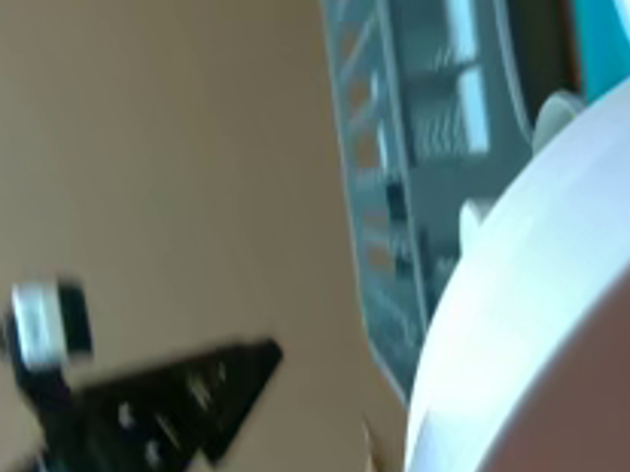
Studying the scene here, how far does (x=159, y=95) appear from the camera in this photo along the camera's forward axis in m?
1.010

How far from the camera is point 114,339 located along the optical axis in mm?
1012

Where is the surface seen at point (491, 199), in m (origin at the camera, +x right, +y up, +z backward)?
(0.098, 0.020, -0.536)

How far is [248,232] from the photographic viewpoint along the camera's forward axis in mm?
1036

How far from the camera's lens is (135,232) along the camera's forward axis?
1.011 metres

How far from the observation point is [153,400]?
481 millimetres

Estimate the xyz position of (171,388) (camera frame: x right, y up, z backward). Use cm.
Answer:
(-6.6, -7.2, -48.4)

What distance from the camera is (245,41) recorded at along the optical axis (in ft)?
3.361

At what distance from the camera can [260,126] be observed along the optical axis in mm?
1032

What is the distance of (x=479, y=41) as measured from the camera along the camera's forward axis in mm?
533

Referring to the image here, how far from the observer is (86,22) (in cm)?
98.9
